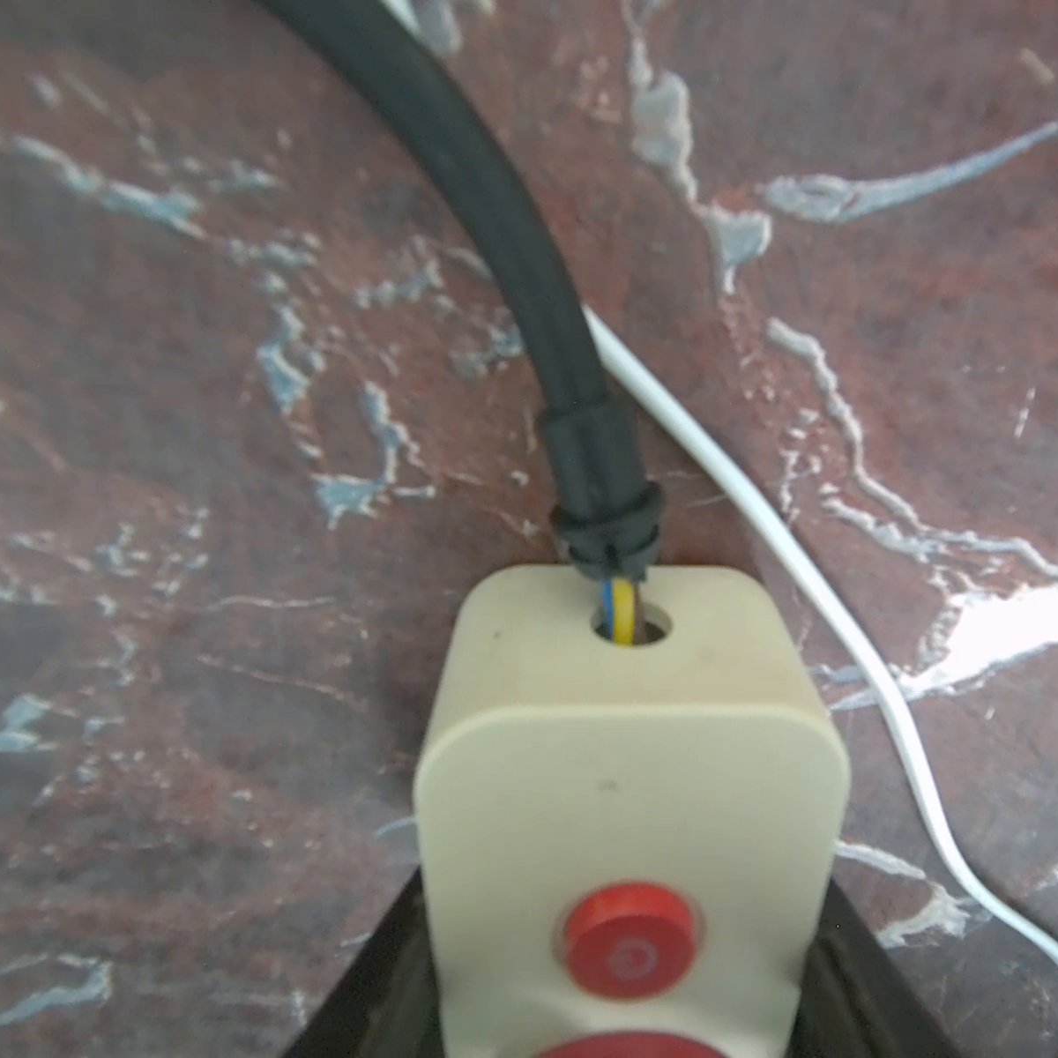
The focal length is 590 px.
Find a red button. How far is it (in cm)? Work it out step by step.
Position in the image: (627, 935)
Endpoints: (561, 946), (698, 936)
Apparent size = sqrt((698 - 561)^2 + (946 - 936)^2) = 137 px
True size: about 1.5 cm
Distance from the camera = focal length * true size / apparent size = 590 * 1.5 / 137 = 6.5 cm
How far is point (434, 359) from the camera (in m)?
0.07
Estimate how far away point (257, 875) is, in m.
0.10
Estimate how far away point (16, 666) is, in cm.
7.9
